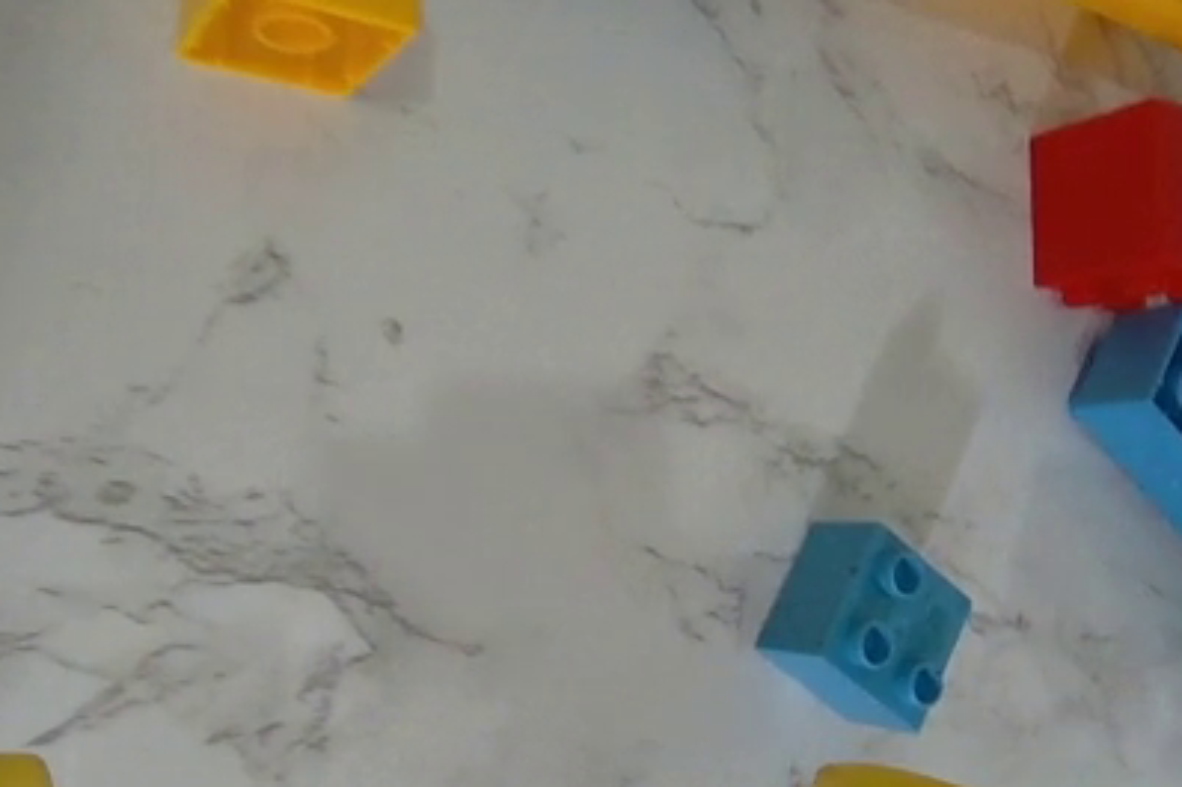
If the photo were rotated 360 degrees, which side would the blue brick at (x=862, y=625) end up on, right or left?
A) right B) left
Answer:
A) right
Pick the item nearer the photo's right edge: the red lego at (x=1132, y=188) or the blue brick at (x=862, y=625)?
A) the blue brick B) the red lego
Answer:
B) the red lego
